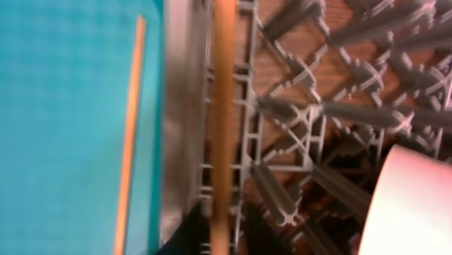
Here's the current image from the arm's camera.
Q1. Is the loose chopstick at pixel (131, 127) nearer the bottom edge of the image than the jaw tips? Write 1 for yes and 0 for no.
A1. 0

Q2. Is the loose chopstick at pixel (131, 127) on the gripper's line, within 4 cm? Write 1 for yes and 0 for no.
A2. 0

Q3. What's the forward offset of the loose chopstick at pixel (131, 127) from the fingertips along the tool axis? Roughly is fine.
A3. 10 cm

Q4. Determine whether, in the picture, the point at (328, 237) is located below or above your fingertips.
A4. below

